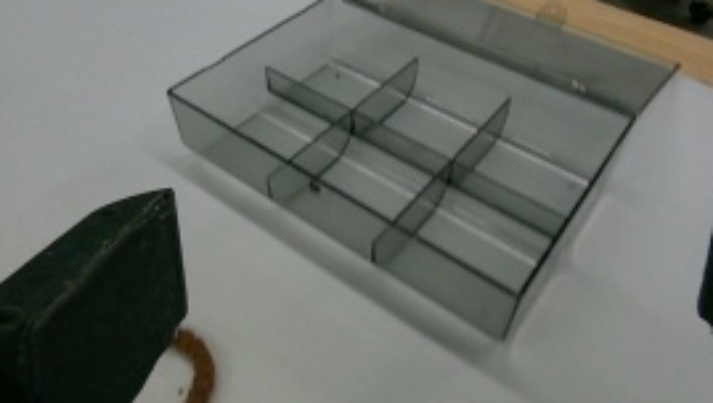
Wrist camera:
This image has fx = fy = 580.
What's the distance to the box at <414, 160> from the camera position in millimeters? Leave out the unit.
278
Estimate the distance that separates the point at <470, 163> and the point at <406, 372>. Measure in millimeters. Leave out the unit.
112
